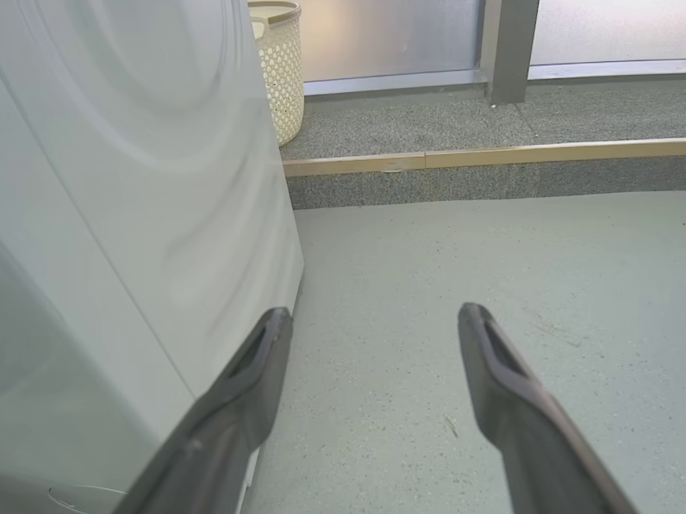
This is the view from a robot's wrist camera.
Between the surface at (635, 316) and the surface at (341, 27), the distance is 91.2 cm.
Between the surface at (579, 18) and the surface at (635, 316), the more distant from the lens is the surface at (579, 18).
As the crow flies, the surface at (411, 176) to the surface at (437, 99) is 25.4 cm.
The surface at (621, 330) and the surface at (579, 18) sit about 77.9 cm from each other.
